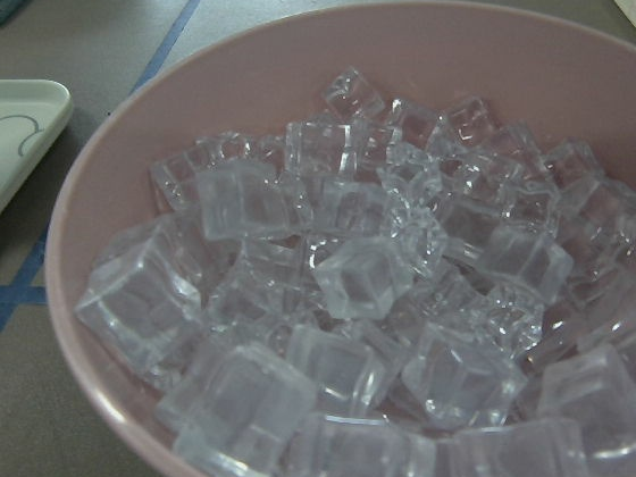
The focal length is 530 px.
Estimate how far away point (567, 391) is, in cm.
13.7
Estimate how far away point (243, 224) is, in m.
0.186
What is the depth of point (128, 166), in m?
0.175
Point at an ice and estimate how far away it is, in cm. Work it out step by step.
Location: (256, 400)
Opposite edges: (204, 391), (288, 441)
Span in the image = sqrt((288 - 204)^2 + (441 - 391)^2) = 98 px
Physical span ≈ 2.4 cm
Depth = focal length * physical span / span in the image = 530 * 2.4 / 98 = 13.0 cm
